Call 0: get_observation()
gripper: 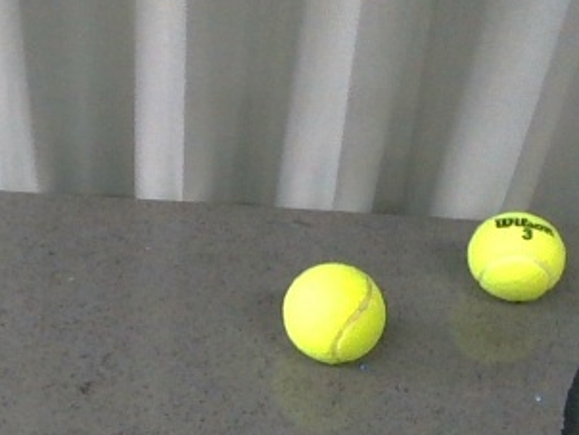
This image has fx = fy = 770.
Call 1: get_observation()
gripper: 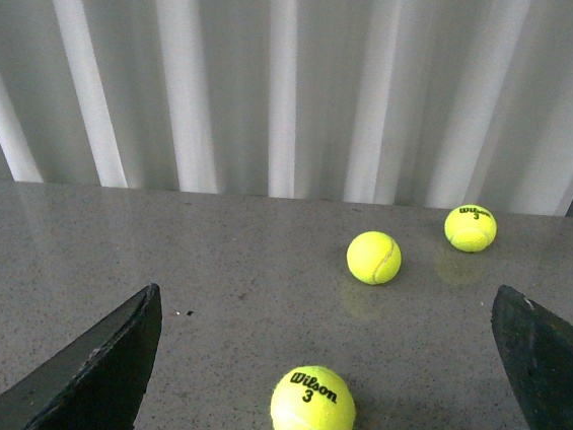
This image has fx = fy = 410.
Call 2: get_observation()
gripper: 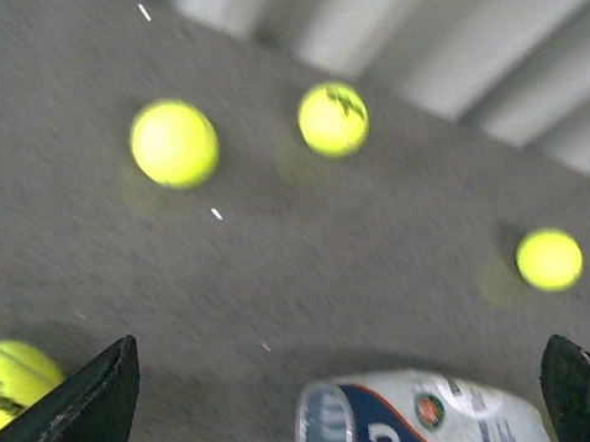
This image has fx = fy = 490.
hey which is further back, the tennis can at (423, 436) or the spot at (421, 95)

spot at (421, 95)

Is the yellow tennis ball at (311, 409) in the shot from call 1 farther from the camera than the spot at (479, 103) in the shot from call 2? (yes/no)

no

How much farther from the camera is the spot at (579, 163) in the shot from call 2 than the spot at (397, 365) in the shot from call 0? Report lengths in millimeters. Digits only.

190

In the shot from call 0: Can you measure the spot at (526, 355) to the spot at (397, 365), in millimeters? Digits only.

95

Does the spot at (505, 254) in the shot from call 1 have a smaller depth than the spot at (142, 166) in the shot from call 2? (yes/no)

no

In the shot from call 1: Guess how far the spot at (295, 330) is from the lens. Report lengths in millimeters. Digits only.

442

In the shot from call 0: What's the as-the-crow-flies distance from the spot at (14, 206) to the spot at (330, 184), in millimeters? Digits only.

281

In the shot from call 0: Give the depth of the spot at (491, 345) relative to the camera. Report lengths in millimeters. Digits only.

561

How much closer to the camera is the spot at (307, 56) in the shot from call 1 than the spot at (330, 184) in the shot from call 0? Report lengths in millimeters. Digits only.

120

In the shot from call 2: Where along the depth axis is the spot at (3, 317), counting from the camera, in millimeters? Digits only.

317

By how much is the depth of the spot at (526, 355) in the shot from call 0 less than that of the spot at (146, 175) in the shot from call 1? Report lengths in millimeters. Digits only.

166

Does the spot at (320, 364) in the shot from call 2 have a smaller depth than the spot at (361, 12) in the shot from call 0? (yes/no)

yes

